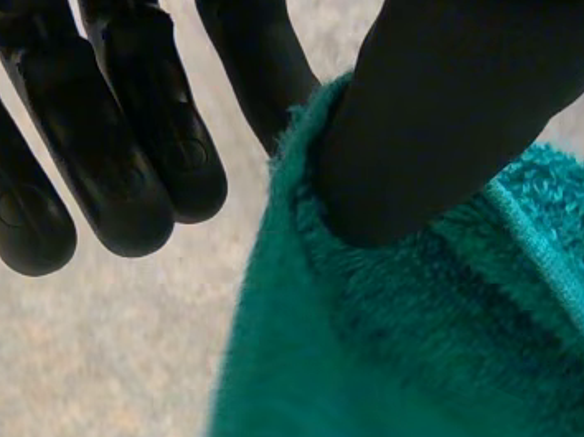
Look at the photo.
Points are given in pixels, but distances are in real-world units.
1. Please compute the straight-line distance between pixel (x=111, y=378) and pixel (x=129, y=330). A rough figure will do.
6 centimetres
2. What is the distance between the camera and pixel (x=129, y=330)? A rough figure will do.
69 centimetres
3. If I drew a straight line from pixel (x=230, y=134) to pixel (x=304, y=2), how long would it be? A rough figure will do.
19 centimetres
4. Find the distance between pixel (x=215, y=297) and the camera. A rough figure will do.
73 centimetres
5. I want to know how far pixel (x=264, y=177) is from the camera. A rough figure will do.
77 centimetres
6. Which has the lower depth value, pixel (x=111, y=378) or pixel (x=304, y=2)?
Pixel (x=111, y=378)
